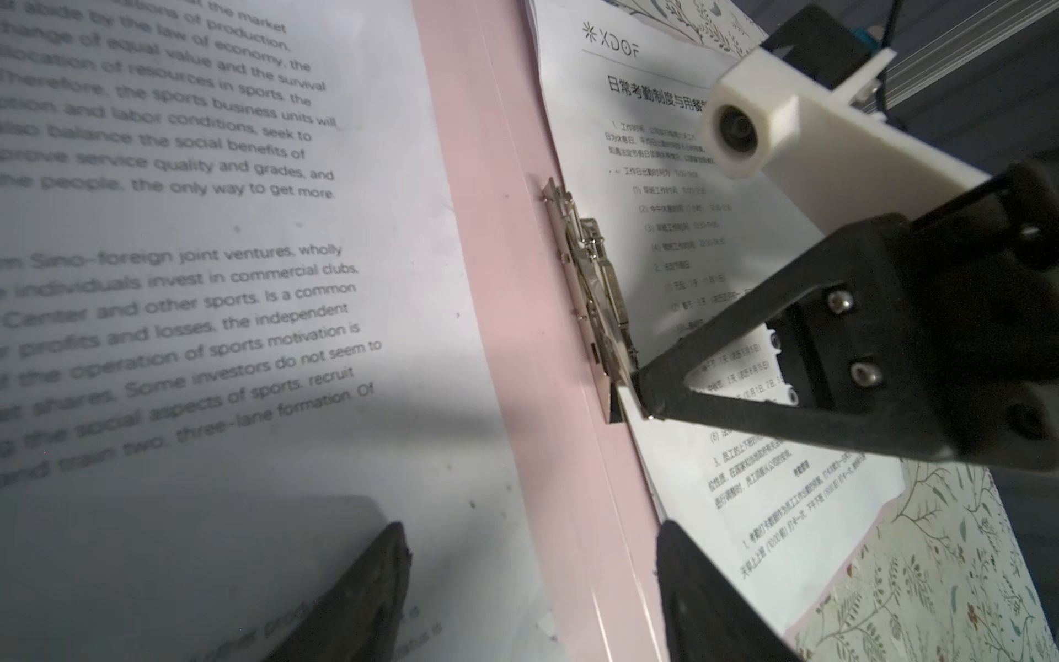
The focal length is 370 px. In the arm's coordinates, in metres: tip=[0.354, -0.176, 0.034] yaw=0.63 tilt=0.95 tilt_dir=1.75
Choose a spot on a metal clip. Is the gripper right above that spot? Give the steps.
Metal clip: pixel (601, 313)
Spot straight below the gripper: (492, 537)
Error right in the picture ≈ 0.043 m
Error up in the picture ≈ 0.074 m
Picture right, in the arm's axes = (cos(yaw), sin(yaw)) = (cos(0.63), sin(0.63)) = (0.808, 0.589)
Picture up, in the arm's axes = (-sin(yaw), cos(yaw)) = (-0.589, 0.808)
Move = error right × picture right + error up × picture up = 0.043 × (0.808, 0.589) + 0.074 × (-0.589, 0.808) = (-0.009, 0.085) m
Goal = tip + move = (0.354, -0.176) + (-0.009, 0.085) = (0.345, -0.091) m
Distance to move = √((-0.009)² + 0.085²) = 0.085 m
Lined up (within 0.02 m)? 0.085 ≥ 0.02, so no
